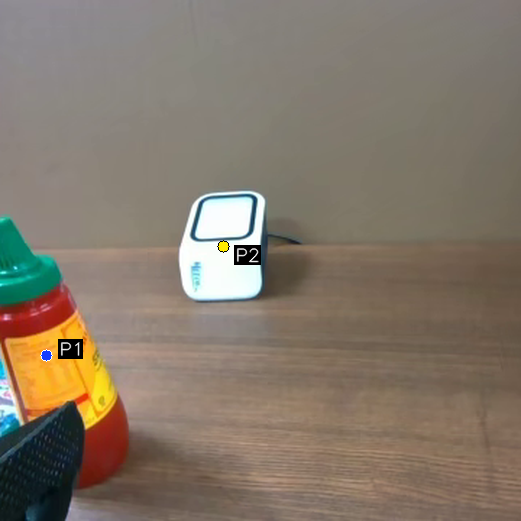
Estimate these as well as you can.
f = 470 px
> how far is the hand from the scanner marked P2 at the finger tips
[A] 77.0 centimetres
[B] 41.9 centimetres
[B]
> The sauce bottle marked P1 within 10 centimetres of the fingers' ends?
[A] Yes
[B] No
[B]
